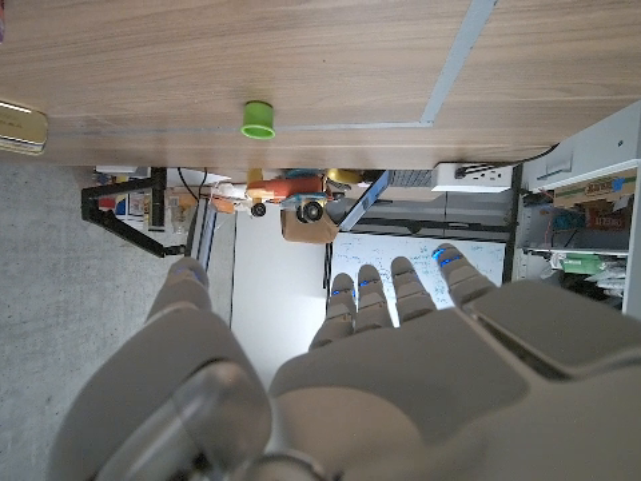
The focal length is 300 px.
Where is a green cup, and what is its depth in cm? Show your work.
Location: (257, 128)
Edge pixels: (257, 102), (257, 138)
Size in pixels = 138 − 102 = 36 px
True size ≈ 4.8 cm
Distance from the camera = focal length × true size ÷ size in pixels = 300 × 4.8 ÷ 36 = 40.0 cm
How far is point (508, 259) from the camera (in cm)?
198.0
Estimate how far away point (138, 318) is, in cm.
164.2
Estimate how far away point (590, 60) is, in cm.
27.8
